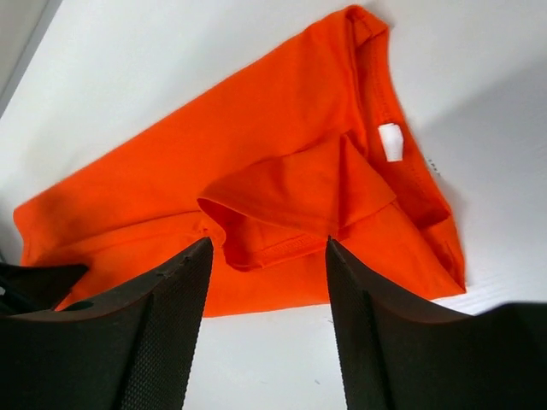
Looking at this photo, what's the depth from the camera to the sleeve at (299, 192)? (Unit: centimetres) ~26 centimetres
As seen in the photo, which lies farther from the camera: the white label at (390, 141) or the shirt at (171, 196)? The shirt
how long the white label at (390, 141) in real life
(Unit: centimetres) ~3 centimetres
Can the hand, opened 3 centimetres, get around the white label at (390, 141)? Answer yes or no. Yes
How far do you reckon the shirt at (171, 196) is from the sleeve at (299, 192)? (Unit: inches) ~6 inches
